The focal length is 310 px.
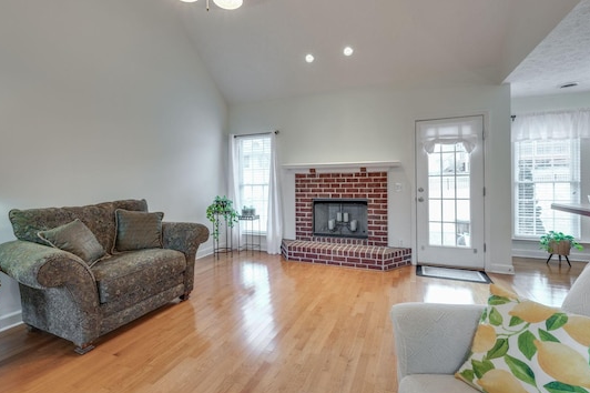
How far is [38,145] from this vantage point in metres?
2.53

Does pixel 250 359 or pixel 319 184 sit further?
pixel 319 184

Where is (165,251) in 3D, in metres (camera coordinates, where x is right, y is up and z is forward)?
(-1.18, -0.50, 2.75)

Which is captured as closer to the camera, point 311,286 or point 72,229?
point 72,229

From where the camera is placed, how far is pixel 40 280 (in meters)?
1.76

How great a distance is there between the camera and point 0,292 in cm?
232

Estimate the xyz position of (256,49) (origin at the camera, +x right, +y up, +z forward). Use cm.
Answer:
(-55, 206, 418)

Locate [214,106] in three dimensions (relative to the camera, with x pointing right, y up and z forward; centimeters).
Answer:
(-132, 147, 483)

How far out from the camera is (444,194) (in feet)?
13.7

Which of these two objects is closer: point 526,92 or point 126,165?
point 126,165

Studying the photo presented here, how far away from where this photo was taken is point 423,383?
1.12m

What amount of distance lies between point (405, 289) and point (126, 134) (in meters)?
3.50

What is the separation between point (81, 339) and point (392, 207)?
3.75 metres

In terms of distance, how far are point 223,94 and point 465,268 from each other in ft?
14.3

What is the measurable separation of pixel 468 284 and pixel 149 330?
3.25m

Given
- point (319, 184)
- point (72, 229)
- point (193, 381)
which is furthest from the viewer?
point (319, 184)

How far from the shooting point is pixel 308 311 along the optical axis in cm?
275

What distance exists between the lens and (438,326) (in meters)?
1.21

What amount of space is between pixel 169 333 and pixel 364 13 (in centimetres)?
382

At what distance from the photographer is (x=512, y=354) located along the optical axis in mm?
1041

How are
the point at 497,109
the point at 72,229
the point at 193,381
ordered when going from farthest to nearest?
1. the point at 497,109
2. the point at 72,229
3. the point at 193,381

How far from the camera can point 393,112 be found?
432 cm

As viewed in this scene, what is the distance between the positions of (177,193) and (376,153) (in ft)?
9.31
